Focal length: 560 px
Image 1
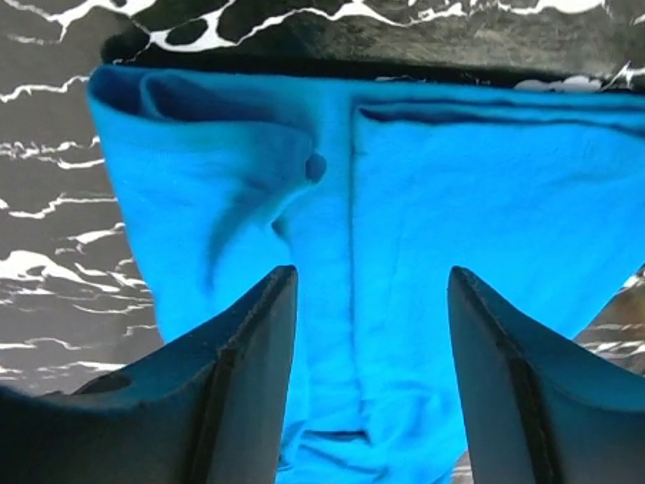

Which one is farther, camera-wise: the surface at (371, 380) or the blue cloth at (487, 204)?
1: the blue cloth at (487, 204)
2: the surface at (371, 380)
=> 2
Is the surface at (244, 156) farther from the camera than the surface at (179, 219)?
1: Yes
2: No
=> 2
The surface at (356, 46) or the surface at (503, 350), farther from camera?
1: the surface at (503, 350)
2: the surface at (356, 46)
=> 2
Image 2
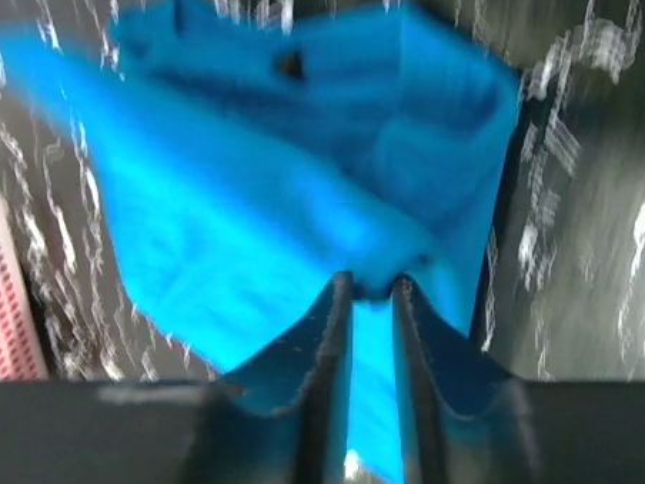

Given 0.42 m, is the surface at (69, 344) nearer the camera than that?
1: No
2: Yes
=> 1
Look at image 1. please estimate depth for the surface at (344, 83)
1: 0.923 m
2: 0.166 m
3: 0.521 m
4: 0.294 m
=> 2
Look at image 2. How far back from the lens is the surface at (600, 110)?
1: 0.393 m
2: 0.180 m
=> 2
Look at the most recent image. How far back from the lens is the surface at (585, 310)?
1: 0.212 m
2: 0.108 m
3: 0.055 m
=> 1
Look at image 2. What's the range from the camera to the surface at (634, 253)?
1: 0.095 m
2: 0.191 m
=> 2
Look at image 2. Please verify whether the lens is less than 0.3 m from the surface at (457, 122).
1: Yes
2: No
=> 1
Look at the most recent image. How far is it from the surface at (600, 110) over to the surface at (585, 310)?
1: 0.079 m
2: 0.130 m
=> 1
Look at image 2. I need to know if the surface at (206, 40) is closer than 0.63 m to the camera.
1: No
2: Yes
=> 2
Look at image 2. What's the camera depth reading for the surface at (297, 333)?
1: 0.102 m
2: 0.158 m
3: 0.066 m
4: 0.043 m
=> 1
